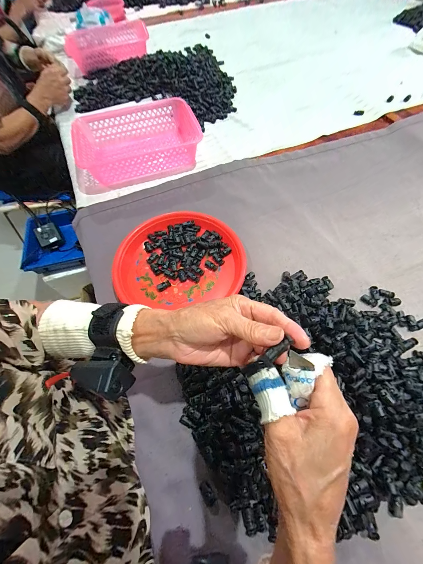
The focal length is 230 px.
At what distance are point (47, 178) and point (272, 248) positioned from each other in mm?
862

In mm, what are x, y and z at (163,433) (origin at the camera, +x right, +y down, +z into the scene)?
(-73, 228, 354)

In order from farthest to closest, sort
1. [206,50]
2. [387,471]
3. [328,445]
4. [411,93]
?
[206,50] > [411,93] > [387,471] > [328,445]

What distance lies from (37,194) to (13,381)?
3.101 feet

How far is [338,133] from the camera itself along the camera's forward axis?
2.284ft

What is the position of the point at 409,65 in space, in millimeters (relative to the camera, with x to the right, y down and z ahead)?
(698, -765, 829)

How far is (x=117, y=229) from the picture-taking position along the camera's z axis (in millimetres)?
562

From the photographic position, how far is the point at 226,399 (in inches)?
13.40

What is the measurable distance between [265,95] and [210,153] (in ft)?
1.13

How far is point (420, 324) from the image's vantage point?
1.372 feet

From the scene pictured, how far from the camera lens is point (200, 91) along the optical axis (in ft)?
2.48

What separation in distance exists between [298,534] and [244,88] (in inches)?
42.30

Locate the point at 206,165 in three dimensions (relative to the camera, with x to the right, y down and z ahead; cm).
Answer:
(-1.3, -31.6, 63.9)

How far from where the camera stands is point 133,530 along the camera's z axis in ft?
0.82

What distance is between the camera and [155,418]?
1.188 ft

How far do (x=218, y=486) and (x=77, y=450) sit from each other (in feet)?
0.62

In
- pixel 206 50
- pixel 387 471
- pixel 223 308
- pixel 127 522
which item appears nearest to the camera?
pixel 223 308

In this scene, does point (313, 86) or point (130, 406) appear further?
point (313, 86)

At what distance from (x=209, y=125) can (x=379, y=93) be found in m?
0.56

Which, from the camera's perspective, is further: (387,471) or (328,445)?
(387,471)

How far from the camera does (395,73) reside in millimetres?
804

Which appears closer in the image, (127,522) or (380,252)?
(127,522)

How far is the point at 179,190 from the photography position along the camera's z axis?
59.4 cm
